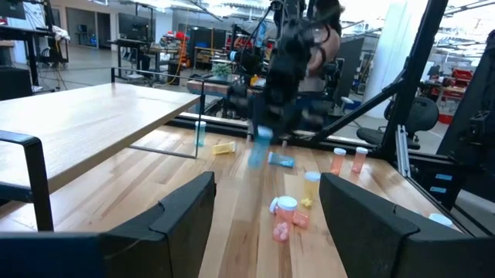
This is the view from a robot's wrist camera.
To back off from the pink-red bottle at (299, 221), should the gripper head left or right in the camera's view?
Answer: left
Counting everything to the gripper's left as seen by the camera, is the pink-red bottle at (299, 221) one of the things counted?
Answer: no
